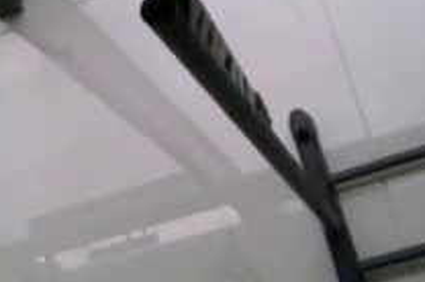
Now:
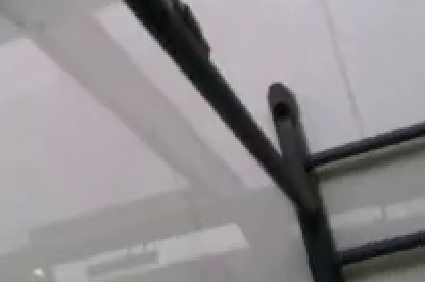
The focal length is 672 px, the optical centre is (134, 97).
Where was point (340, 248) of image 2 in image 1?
[362, 257]
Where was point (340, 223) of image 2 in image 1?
[360, 235]
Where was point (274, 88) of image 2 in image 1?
[295, 114]
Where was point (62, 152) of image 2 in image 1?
[99, 173]
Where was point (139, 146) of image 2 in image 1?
[172, 166]
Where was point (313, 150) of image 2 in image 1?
[333, 170]
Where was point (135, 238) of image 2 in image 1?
[175, 251]
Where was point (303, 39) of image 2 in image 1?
[317, 65]
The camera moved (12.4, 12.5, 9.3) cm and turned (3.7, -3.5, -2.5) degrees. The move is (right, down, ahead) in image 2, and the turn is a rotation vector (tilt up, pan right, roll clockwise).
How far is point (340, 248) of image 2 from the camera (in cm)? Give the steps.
In image 1: (362, 257)
Lens distortion: small
Without the rotation = (362, 257) rotated by (-3.7, 3.5, 2.5) degrees = (405, 319)
Shift in y = 319 - 248 = 71 px
Pixels from centre = 319 - 97 = 222 px
Depth = (focal length × move down - pixels from centre × move ahead) / shift = (672 × 12.5 - 222 × 9.3) / 71 = (8400 - 2064.6) / 71 = 6335.4 / 71 = 89.2 cm
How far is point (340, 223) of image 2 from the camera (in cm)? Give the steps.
In image 1: (360, 235)
Lens distortion: small
Without the rotation = (360, 235) rotated by (-3.7, 3.5, 2.5) degrees = (403, 296)
Shift in y = 296 - 223 = 73 px
Pixels from centre = 296 - 97 = 199 px
Depth = (focal length × move down - pixels from centre × move ahead) / shift = (672 × 12.5 - 199 × 9.3) / 73 = (8400 - 1850.7) / 73 = 6549.3 / 73 = 89.7 cm
